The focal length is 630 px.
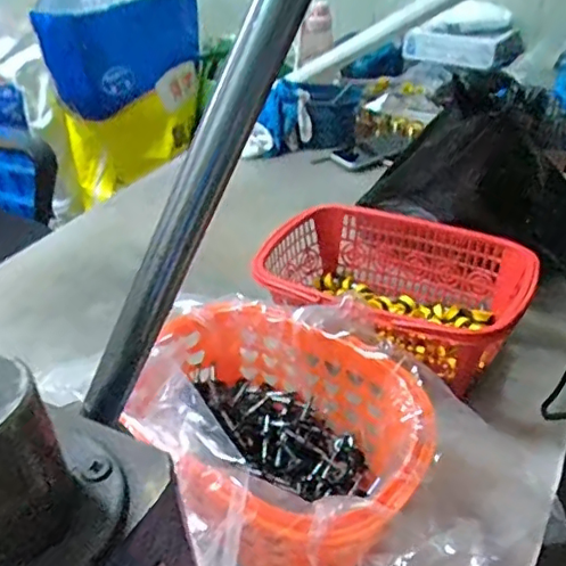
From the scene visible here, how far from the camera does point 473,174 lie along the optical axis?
786 millimetres

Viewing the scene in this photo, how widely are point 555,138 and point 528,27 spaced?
333 mm

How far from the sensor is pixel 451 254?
74.8 centimetres

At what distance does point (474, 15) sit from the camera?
1431 millimetres

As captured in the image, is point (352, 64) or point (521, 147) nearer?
point (521, 147)

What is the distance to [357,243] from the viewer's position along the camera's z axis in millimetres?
802

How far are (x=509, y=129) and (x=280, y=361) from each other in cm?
34.6

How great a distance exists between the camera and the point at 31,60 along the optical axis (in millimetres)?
1534

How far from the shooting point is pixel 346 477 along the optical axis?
0.55 meters

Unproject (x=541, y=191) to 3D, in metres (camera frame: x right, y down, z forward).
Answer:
(0.302, -0.106, 0.758)

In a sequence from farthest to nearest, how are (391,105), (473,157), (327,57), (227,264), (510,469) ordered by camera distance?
1. (327,57)
2. (391,105)
3. (227,264)
4. (473,157)
5. (510,469)

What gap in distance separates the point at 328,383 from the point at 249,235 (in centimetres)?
43.1

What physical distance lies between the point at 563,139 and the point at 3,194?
156.0 centimetres

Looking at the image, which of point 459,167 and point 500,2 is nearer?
point 459,167

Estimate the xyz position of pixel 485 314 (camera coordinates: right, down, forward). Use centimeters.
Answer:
(23.1, 3.7, 73.3)

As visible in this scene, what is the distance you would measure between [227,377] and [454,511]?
26.1cm

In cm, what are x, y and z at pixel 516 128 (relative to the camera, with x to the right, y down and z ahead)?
(24.3, -16.2, 67.8)

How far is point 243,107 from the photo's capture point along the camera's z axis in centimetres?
15.8

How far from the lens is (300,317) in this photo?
557mm

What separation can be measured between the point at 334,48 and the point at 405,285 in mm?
839

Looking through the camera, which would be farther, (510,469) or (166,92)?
(166,92)

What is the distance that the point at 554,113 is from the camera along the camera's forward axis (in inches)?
44.82

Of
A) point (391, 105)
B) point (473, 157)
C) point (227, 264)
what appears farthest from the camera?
point (391, 105)
